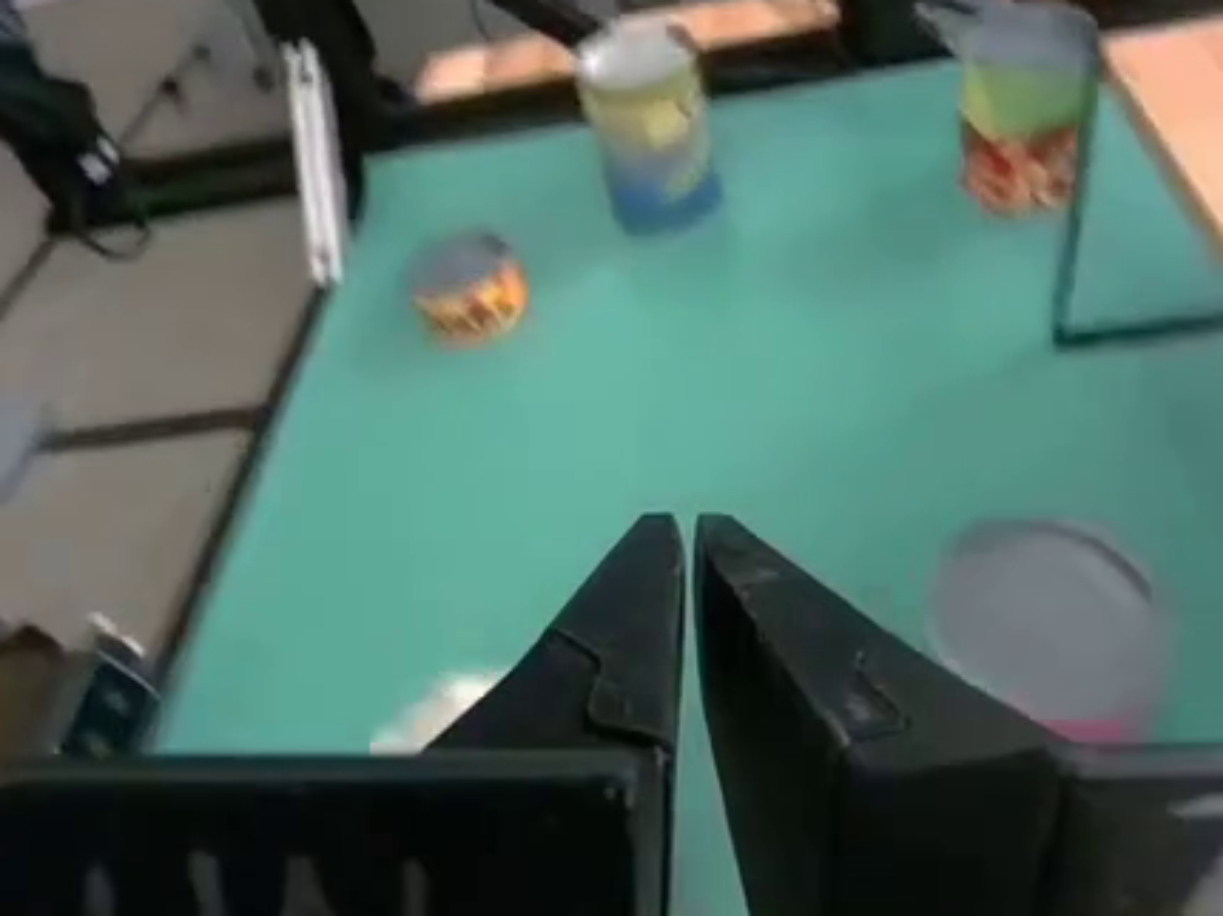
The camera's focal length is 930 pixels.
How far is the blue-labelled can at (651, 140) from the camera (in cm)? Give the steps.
Actual size ≈ 11.7 cm
Edges: (628, 24), (669, 228)
Size in the image = √((669 - 628)² + (228 - 24)²) = 208 px
Distance from the camera = focal length · actual size / size in the image = 930 · 11.7 / 208 = 52.3 cm
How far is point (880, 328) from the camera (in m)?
0.45
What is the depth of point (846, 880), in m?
0.06
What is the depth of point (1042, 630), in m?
0.25
